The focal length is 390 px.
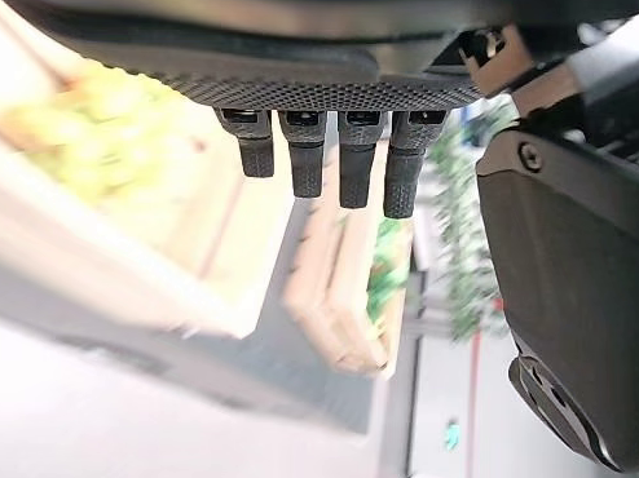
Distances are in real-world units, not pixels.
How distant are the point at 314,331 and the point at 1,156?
557 millimetres

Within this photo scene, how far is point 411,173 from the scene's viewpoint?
15.0cm

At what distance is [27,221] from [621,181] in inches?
9.12

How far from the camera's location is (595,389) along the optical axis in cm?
7.1

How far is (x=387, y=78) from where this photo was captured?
70mm

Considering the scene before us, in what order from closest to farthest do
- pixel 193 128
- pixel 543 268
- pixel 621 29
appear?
pixel 621 29 → pixel 543 268 → pixel 193 128

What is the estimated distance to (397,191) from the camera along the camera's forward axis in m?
0.16

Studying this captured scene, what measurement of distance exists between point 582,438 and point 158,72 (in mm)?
108

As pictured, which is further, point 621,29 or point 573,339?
point 573,339

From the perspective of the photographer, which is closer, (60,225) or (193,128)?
(60,225)

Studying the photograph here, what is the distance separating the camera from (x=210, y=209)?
0.37 meters

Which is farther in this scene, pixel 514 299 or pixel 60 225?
pixel 60 225

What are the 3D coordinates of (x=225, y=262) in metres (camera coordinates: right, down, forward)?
(-0.078, 0.020, 0.332)

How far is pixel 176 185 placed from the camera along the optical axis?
1.305 feet

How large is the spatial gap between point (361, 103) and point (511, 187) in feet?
0.11

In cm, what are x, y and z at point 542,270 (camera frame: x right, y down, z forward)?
(4.1, 0.6, 7.1)

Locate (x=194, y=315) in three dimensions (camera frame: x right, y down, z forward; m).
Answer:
(-0.091, 0.057, 0.293)

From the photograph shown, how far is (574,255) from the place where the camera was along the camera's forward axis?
6.2 cm

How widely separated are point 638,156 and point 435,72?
0.03 m

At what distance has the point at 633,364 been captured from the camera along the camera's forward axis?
62 mm

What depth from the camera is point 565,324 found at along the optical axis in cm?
7.1

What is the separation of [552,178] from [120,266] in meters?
0.23

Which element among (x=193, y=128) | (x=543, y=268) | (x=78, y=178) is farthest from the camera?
(x=193, y=128)
